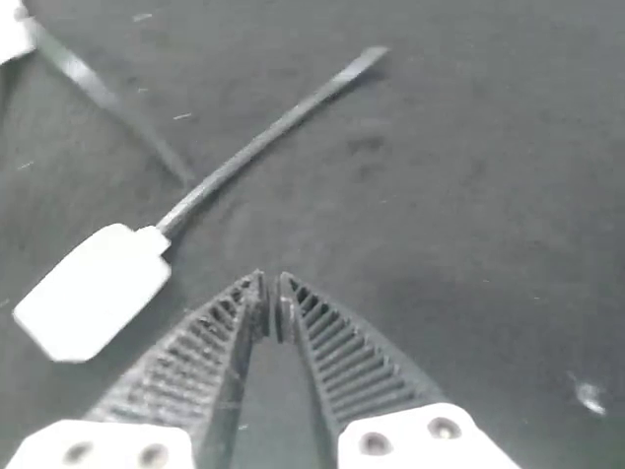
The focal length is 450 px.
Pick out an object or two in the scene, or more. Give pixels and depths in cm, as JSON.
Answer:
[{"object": "socket", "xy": [92, 295], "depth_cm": 17.2}]

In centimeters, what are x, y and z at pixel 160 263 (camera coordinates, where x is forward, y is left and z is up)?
(18.1, 6.2, -1.2)

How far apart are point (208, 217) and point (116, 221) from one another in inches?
1.58

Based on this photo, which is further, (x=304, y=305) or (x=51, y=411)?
(x=51, y=411)

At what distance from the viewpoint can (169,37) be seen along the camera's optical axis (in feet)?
0.717

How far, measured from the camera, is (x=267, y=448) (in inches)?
6.56

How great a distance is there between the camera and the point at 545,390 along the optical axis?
166mm

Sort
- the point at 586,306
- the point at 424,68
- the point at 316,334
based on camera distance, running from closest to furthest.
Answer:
1. the point at 316,334
2. the point at 586,306
3. the point at 424,68

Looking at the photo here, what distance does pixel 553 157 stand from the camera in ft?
0.625

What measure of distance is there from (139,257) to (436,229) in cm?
12.1

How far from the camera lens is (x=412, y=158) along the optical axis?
19.4cm

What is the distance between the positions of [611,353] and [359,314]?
9.4cm

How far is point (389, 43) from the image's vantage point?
210 mm

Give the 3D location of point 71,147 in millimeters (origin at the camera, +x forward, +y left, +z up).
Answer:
(205, 111, 40)

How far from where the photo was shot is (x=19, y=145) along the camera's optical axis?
0.679ft

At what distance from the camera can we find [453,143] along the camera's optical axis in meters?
0.195

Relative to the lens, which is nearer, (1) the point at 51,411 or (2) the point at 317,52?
(1) the point at 51,411

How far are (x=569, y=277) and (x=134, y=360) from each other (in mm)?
173
